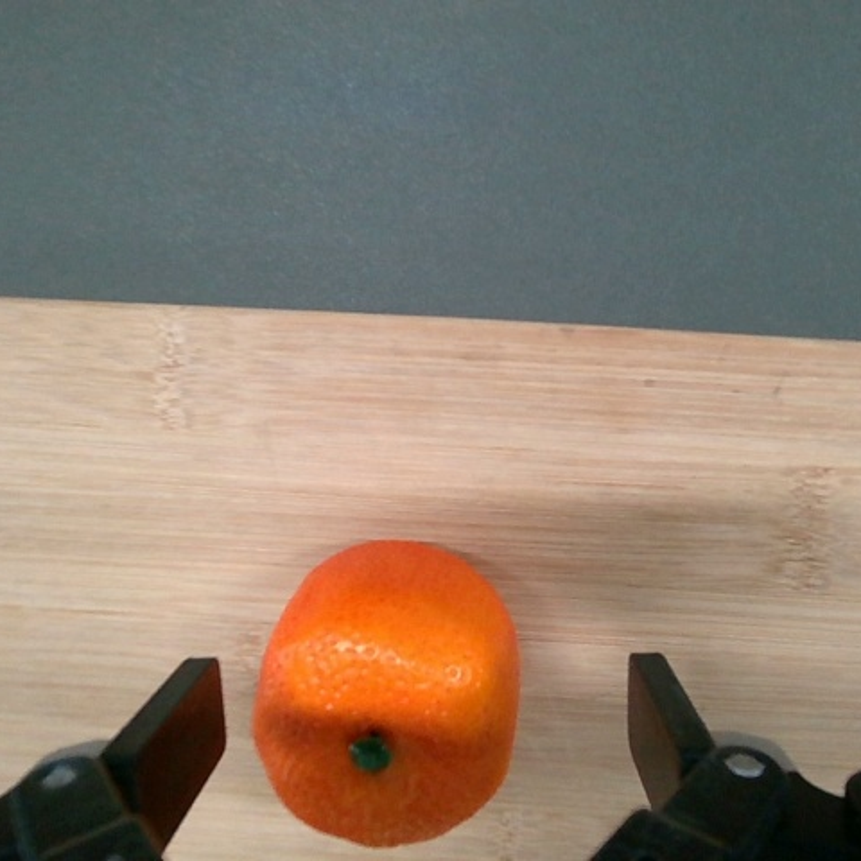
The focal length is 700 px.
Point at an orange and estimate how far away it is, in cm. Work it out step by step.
Location: (388, 677)
Endpoints: (261, 674), (515, 712)
Span in pixels = √((515 - 261)² + (712 - 674)²) = 257 px
Physical span ≈ 5.8 cm
Depth = focal length · physical span / span in pixels = 700 · 5.8 / 257 = 15.8 cm
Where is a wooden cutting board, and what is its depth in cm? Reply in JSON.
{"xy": [772, 512], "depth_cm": 19.5}
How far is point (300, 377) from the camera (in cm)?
19.5
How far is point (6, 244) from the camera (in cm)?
20.3
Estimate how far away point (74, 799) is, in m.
0.100
